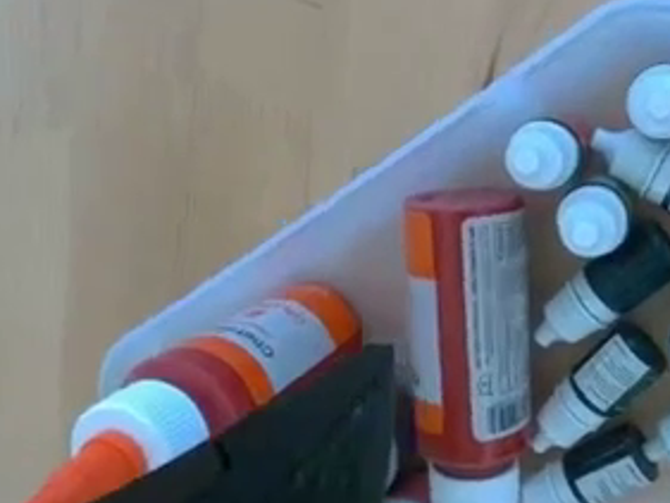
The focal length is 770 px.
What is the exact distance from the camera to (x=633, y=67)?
20.8 centimetres

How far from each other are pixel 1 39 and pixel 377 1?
0.14 metres

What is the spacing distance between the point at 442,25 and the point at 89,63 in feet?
0.41

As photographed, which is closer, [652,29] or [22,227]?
[652,29]

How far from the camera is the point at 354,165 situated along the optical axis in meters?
0.25

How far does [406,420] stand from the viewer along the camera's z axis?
24.6 centimetres

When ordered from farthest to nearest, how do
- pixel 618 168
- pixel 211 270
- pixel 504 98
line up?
pixel 211 270
pixel 504 98
pixel 618 168

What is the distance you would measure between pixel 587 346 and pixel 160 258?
15.2 cm

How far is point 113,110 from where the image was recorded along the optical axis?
0.28m

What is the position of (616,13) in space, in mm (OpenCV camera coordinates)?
(79, -68, 206)

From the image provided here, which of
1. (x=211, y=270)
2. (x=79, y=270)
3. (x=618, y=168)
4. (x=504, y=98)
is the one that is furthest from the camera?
(x=79, y=270)

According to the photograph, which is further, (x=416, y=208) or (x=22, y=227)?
(x=22, y=227)

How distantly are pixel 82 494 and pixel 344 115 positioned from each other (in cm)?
13.1

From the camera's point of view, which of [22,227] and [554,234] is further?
[22,227]

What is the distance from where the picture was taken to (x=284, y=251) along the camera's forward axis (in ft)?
0.87

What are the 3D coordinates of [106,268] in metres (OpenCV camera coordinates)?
(-0.080, 0.006, 0.298)

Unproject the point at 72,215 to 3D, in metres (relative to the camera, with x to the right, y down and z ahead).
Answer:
(-0.092, -0.013, 0.299)

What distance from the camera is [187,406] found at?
0.20 meters

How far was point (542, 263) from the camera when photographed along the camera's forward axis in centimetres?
22.9

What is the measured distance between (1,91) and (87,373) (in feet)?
0.35

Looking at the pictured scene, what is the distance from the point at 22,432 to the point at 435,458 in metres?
0.19

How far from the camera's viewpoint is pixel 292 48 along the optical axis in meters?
0.25

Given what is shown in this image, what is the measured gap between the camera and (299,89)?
25.2 centimetres
